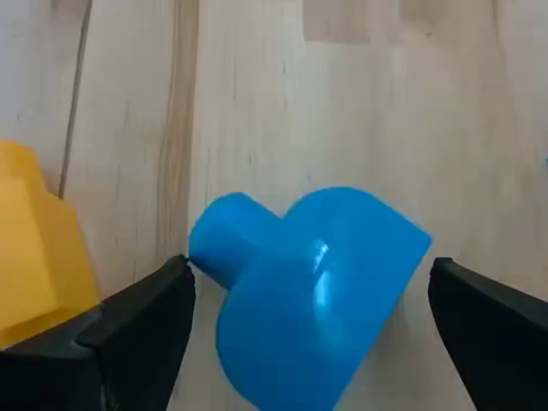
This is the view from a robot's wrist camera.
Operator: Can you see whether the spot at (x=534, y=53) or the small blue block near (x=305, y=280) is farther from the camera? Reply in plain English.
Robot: Farther: the spot at (x=534, y=53)
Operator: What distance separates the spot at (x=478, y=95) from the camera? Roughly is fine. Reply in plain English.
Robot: About 15 centimetres from the camera.
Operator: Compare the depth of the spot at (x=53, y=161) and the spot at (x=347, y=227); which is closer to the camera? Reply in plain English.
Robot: The spot at (x=347, y=227), I think.
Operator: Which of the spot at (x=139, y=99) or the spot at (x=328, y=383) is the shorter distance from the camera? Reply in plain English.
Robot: The spot at (x=328, y=383) is in front.
